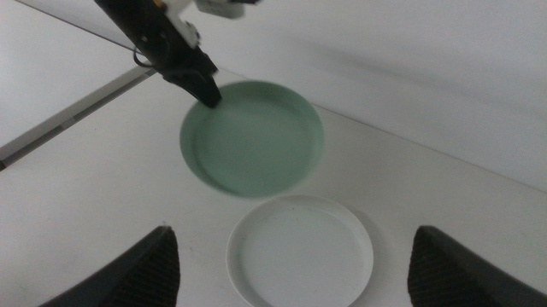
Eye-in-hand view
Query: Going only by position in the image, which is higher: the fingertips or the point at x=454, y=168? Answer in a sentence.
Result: The point at x=454, y=168 is higher in the image.
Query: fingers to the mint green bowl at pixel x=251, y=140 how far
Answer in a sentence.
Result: Measured at the fingertips, my distance to the mint green bowl is 397 mm.
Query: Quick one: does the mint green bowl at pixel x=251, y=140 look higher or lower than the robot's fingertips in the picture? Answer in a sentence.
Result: The mint green bowl at pixel x=251, y=140 is higher in the picture.
